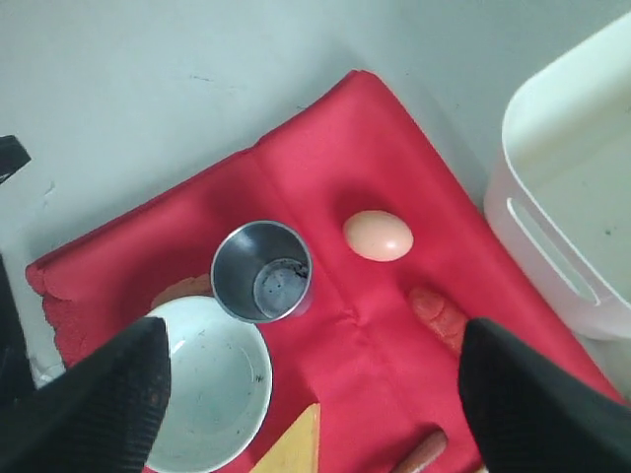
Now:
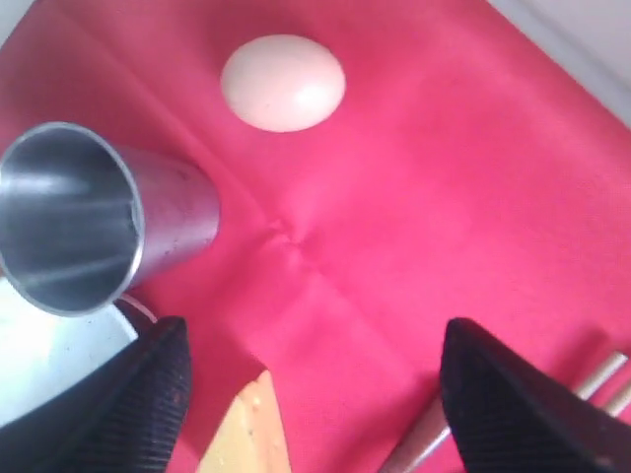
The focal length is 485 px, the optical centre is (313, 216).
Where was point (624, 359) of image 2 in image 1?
hidden
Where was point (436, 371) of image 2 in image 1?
[429, 422]
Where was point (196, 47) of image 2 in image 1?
[328, 203]
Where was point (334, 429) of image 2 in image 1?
[354, 452]
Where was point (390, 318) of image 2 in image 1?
[406, 385]
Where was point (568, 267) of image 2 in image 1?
hidden
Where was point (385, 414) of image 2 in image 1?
[391, 447]
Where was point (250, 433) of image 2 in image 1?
[311, 432]
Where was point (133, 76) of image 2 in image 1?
[285, 206]
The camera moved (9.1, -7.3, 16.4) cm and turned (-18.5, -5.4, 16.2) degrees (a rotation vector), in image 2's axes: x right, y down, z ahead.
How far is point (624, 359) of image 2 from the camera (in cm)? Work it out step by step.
Match in image 1: hidden, so can't triangulate
Depth: about 20.2 cm
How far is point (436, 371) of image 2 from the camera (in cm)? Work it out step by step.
Match in image 1: (429, 422)
Lens distortion: small
Without the rotation = (429, 422) rotated by (18.5, 5.4, -16.2) degrees = (499, 215)
Parallax in y = 215 - 371 = -156 px
Pixels from centre = 215 - 216 = -1 px
Depth = (focal length * move down - pixels from centre * move ahead) / parallax = (485 * (-7.3) - (-1) * 16.4) / (-156) = (-3540.5 - (-16.4)) / (-156) = -3524.1 / (-156) = 22.6 cm
